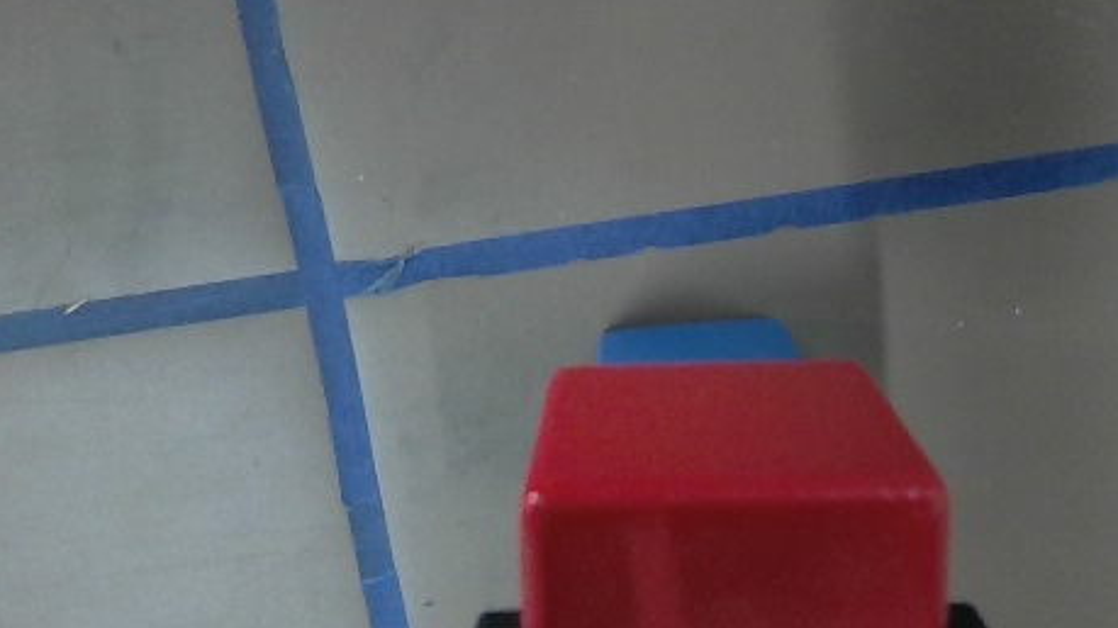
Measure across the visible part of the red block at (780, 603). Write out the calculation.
Actual span: about 4.9 cm
Edge pixels: (524, 603), (943, 603)
Apparent span = 943 - 524 = 419 px
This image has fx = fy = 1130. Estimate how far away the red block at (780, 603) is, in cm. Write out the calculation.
Depth = focal length * actual span / apparent span = 1130 * 4.9 / 419 = 13.2 cm
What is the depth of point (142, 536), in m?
0.308
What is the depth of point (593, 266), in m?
0.295
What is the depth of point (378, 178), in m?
0.290
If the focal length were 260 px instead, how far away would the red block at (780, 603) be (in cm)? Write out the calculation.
Depth = focal length * actual span / apparent span = 260 * 4.9 / 419 = 3.0 cm
